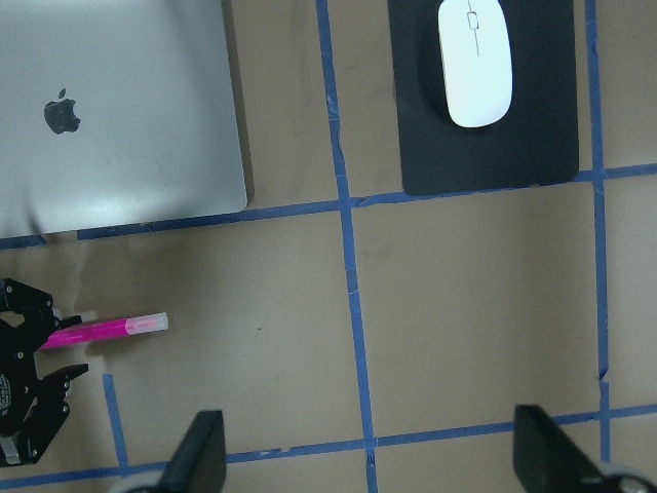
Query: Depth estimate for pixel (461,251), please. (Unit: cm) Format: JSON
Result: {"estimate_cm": 45.1}
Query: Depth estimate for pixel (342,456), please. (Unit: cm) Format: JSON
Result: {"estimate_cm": 47.9}
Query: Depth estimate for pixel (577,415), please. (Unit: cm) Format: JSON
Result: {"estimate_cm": 47.8}
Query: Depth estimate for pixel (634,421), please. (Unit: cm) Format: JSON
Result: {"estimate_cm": 48.0}
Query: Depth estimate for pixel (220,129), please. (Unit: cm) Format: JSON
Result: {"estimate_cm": 42.2}
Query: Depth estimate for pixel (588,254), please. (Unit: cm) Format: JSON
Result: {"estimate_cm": 45.4}
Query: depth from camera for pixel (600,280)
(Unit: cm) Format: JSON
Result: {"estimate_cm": 45.8}
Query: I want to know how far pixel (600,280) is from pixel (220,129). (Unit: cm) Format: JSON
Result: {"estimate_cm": 38.3}
